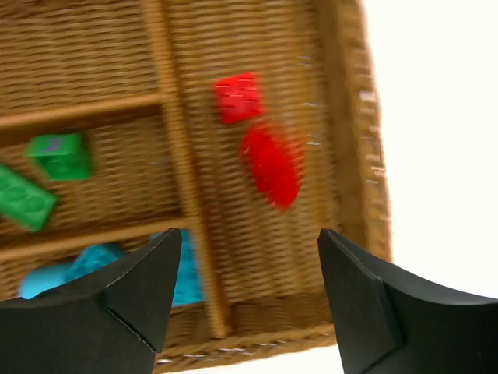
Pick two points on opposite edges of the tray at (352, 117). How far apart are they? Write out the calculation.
Physical size ≈ 26.7 cm
Edge pixels: (43, 187), (385, 187)
Apparent size = 385 − 43 = 342 px
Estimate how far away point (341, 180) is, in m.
0.239
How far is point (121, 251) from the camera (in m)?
0.251
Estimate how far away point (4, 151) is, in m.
0.250
